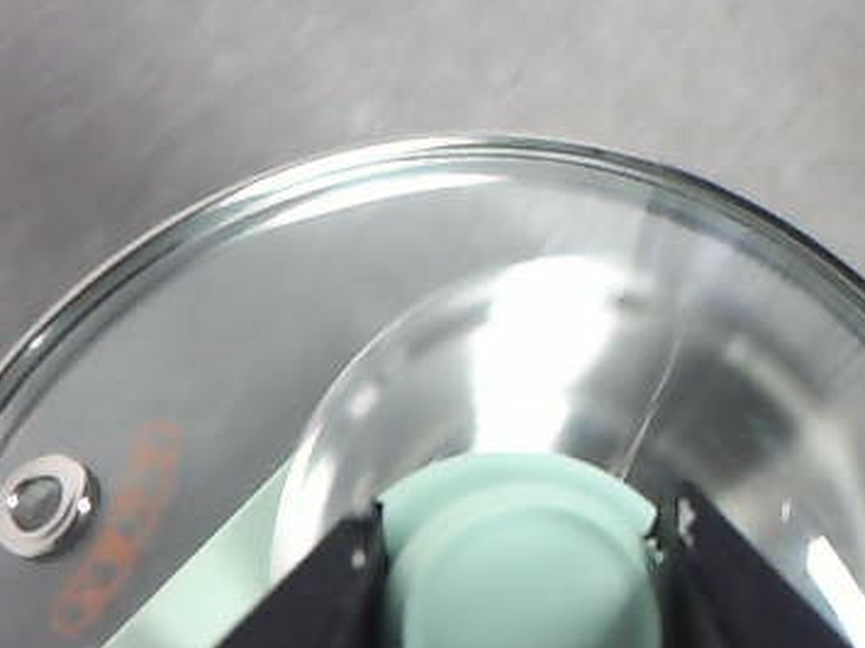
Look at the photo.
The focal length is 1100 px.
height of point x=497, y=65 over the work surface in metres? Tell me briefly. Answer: Measured up from the work surface, point x=497, y=65 is at 0.000 m.
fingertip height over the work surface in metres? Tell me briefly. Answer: To bring its tips level with the work surface, the hand must descend 0.282 m.
